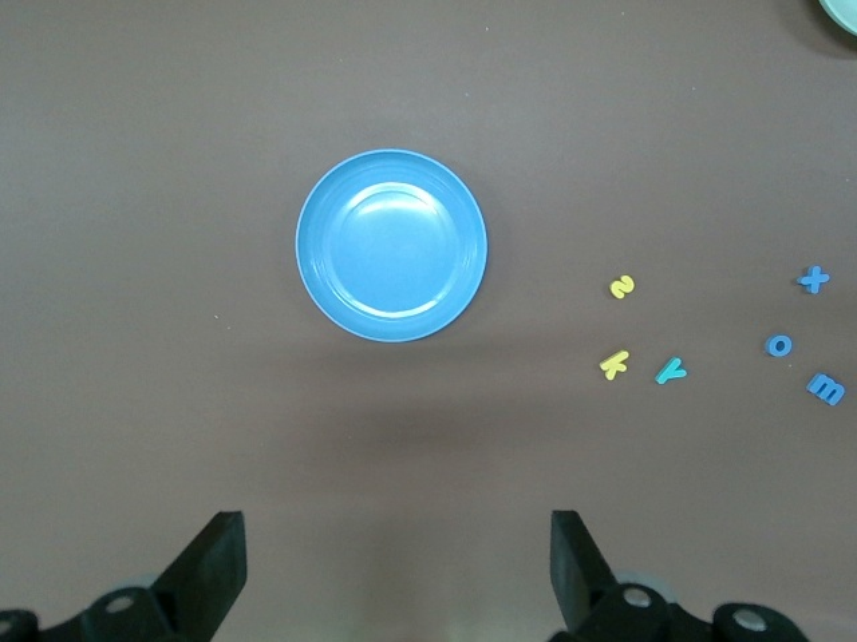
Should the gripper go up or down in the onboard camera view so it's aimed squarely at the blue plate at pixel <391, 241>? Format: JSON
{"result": "up"}
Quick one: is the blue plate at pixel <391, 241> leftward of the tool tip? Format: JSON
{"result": true}
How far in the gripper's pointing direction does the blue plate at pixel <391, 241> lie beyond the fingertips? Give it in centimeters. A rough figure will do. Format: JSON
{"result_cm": 40}
